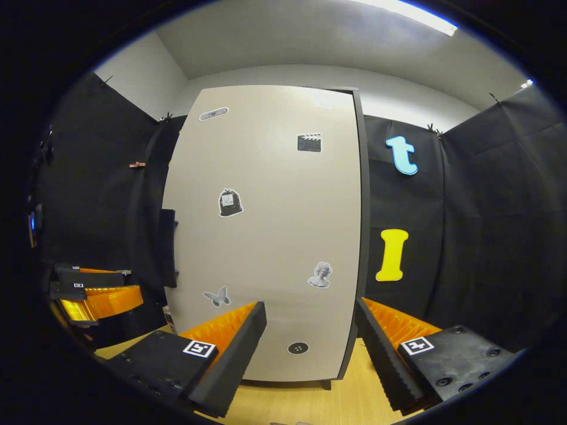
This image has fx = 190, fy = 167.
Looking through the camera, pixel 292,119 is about 33.5cm away.
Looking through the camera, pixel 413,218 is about 83.0cm away.
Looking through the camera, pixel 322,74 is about 106.2cm away.
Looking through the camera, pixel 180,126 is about 96.4cm away.
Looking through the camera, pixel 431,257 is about 79.9cm away.
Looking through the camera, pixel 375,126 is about 88.7cm away.
